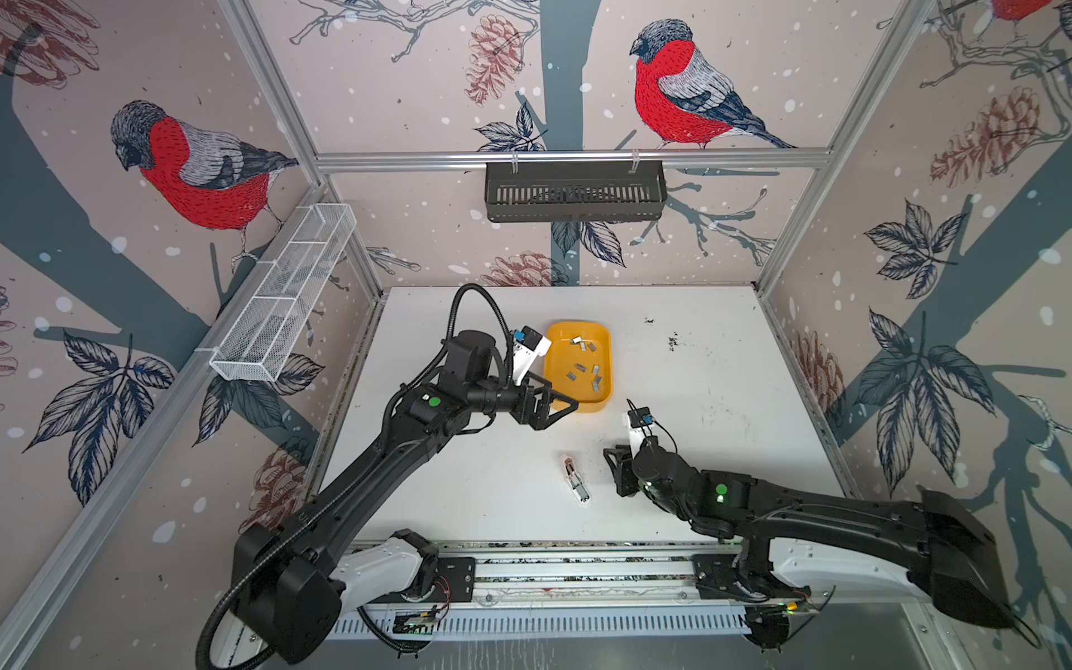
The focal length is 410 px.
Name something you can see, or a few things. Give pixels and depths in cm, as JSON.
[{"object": "white wire mesh shelf", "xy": [253, 347], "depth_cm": 71.0}]
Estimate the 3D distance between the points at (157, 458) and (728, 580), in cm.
92.1
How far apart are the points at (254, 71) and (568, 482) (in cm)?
102.0
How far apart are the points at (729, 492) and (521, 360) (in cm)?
35.8
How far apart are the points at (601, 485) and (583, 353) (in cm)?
34.4
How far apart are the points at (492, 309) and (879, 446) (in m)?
0.835
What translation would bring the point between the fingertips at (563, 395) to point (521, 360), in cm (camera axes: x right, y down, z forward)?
-7.0, -6.6, -6.2
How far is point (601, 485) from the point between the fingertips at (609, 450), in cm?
11.6
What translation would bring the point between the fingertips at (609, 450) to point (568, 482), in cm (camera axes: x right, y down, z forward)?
-7.8, 8.2, 5.4
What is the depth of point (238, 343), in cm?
68.8
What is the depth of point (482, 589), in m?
0.745
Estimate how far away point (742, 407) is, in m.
0.975
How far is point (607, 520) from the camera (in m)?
0.819
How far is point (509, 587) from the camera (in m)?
0.748
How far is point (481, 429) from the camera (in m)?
0.646
